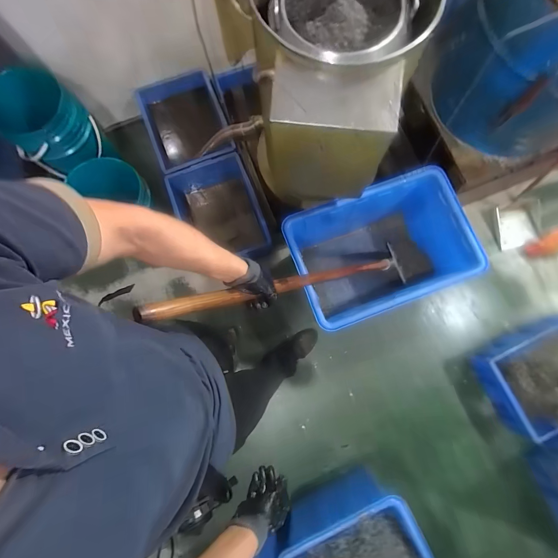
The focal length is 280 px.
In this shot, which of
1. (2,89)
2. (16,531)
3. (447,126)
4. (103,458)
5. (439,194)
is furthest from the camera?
(2,89)

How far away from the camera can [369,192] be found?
1.10m

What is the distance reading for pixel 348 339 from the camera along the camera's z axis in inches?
50.68

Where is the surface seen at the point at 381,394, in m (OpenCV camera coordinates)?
(0.434, 0.492, 1.176)

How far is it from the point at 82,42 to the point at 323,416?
1.89 metres

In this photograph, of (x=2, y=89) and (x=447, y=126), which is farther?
(x=2, y=89)

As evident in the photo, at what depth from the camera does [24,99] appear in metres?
1.35

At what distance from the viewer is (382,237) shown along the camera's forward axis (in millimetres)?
1342

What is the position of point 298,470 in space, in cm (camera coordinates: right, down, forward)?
(9.2, 86.0, 125.8)

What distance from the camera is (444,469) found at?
1117 millimetres

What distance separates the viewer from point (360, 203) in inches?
44.33

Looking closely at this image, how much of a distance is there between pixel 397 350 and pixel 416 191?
68.6 centimetres

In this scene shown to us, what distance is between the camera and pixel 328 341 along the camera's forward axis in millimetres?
1308

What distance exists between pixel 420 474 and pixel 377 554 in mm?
449

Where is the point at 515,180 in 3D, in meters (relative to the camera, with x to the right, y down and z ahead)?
(1.066, -0.443, 1.244)

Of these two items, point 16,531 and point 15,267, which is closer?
point 16,531

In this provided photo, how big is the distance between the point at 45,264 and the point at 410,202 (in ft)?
4.25

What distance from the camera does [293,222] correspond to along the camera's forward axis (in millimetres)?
1107

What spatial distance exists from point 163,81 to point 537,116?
1.54 m

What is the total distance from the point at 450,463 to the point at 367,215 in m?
1.08

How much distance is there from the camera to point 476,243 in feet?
3.43

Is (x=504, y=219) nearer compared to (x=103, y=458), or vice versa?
(x=103, y=458)

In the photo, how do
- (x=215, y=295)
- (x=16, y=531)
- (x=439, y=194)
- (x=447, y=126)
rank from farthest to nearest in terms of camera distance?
1. (x=439, y=194)
2. (x=447, y=126)
3. (x=215, y=295)
4. (x=16, y=531)
